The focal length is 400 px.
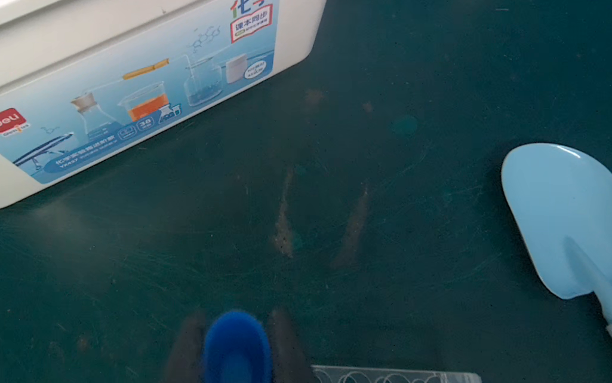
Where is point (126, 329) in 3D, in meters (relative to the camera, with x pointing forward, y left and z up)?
(0.249, 0.111, -0.078)

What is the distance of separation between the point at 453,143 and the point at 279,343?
0.868 ft

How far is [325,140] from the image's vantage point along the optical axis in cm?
30.6

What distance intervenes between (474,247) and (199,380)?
0.250m

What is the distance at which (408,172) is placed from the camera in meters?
0.305

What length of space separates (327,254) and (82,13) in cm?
19.9

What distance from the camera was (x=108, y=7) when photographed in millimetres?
155

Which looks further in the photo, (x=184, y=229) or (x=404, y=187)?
(x=404, y=187)

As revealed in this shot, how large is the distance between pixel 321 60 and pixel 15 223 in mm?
259

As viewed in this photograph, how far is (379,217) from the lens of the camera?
292mm

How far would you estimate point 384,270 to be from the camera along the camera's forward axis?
28.1 centimetres

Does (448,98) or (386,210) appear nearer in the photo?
(386,210)

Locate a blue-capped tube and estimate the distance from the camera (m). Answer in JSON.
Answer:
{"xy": [236, 371], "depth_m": 0.080}

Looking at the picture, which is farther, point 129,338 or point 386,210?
point 386,210

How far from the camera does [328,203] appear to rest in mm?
290

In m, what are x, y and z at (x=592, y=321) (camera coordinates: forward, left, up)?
(0.287, -0.159, -0.064)

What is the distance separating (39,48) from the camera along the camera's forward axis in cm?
15.2

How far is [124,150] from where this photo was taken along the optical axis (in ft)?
0.900
